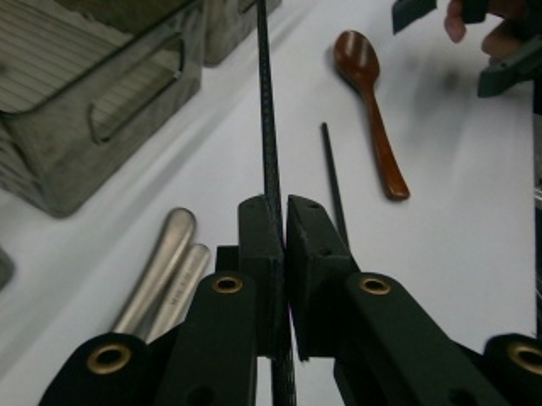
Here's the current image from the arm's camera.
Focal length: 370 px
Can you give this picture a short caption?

A dark gripper works over a white table scattered with utensils.

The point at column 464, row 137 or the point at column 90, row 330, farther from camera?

the point at column 464, row 137

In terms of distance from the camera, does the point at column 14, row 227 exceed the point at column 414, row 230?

nope

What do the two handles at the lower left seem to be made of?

They seem to be made of metal.

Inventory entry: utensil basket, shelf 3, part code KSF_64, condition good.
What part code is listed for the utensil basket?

The part code listed is KSF_64.

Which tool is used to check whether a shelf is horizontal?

A spirit level

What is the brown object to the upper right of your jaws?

It is a spoon.

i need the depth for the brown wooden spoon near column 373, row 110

approx. 29.1 centimeters

